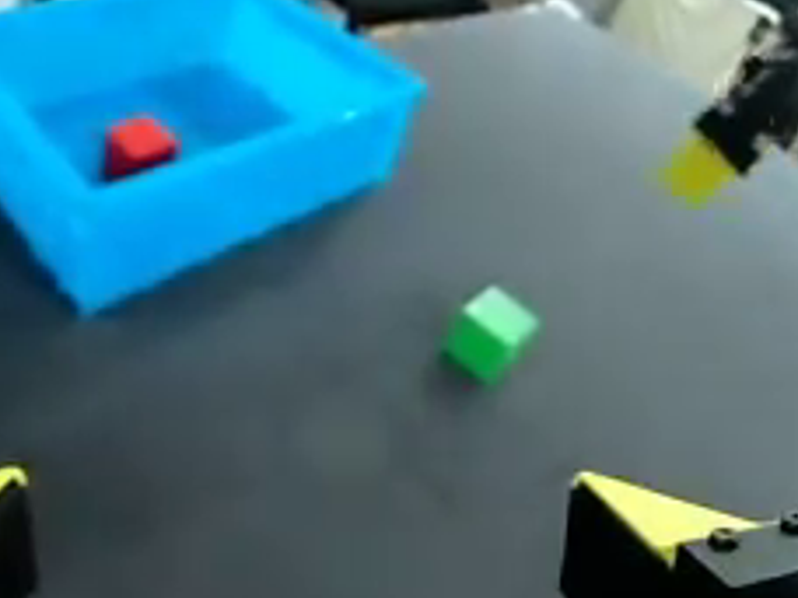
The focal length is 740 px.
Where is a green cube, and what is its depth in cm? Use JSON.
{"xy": [484, 333], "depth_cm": 34.0}
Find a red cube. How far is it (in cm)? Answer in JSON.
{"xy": [145, 148], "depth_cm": 37.8}
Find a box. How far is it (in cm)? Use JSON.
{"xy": [64, 236], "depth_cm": 30.3}
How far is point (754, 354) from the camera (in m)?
0.420
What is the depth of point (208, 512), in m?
0.261
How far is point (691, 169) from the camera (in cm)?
25.8
